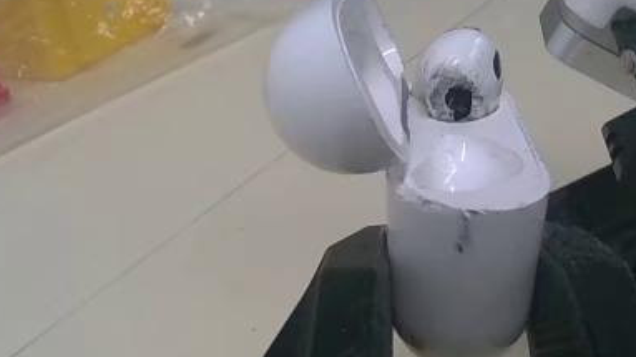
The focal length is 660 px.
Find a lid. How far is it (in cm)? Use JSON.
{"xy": [331, 70], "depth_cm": 7.2}
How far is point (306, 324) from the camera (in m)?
0.073
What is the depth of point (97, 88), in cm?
44.7
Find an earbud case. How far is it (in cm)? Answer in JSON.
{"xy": [462, 211], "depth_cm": 7.4}
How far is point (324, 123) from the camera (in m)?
0.074
